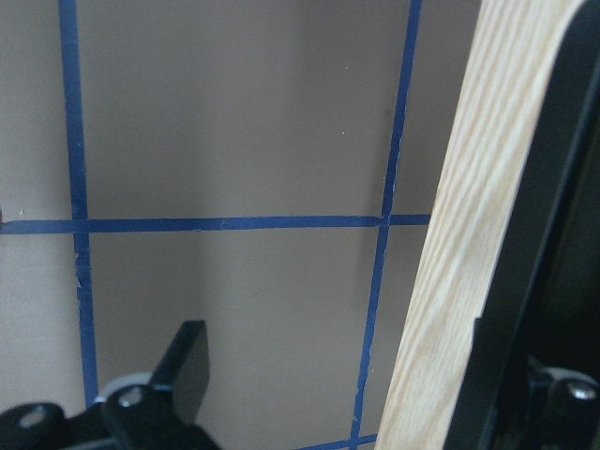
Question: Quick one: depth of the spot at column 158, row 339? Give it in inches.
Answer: About 13.8 in.

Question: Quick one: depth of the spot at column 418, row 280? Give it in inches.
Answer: About 7.0 in.

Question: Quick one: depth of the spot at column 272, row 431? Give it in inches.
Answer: About 16.3 in.

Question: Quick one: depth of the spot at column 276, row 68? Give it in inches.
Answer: About 12.4 in.

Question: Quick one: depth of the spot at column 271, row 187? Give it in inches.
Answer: About 13.4 in.

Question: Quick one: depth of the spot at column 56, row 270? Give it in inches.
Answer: About 12.3 in.

